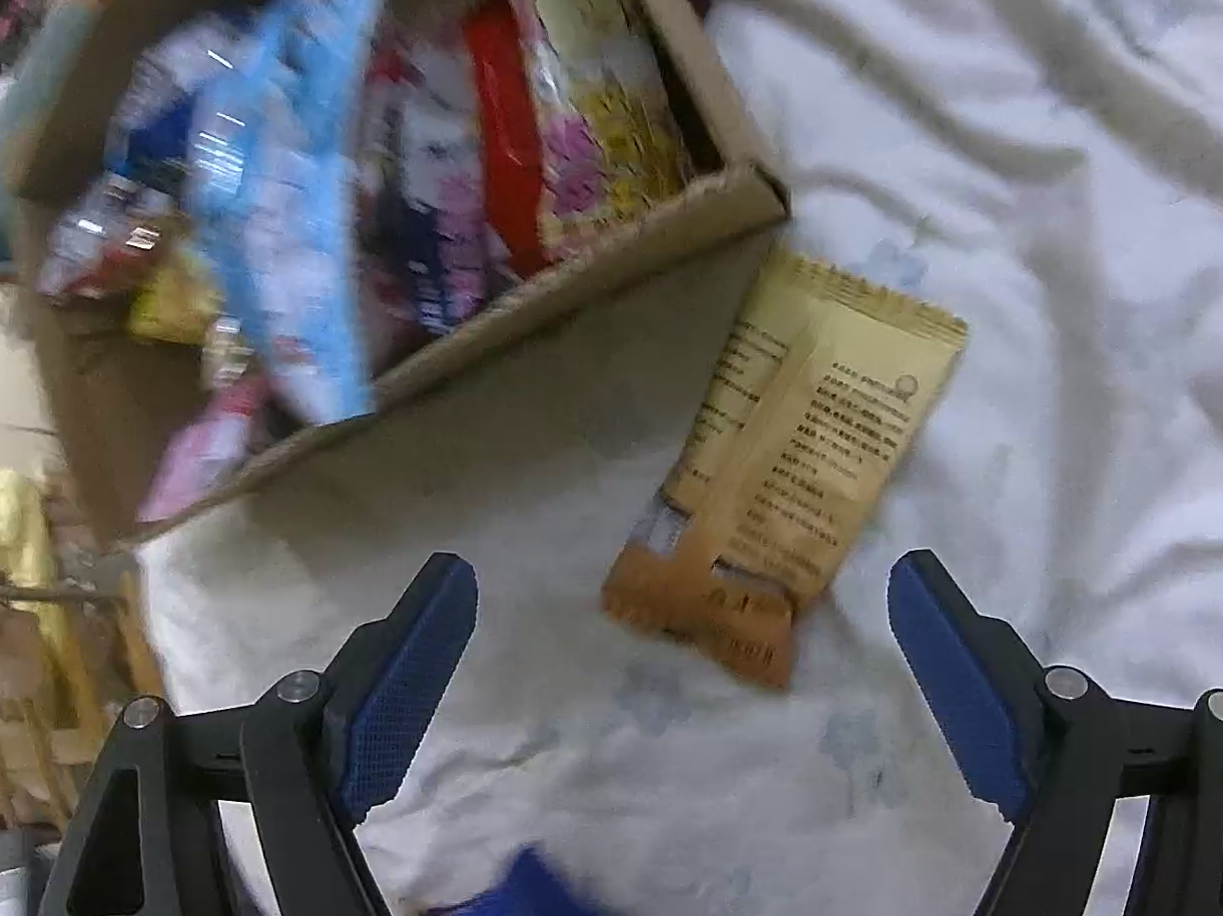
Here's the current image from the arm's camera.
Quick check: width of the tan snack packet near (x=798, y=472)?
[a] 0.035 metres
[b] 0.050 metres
b
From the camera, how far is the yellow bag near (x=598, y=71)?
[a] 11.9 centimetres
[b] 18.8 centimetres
a
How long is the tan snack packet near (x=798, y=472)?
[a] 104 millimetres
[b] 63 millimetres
a
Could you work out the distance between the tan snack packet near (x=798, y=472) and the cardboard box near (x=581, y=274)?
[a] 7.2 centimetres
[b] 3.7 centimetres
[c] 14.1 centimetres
a
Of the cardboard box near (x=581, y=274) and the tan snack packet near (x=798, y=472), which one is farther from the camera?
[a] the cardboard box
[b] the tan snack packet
b
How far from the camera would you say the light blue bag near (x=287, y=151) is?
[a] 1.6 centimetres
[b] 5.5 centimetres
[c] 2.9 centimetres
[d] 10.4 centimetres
d
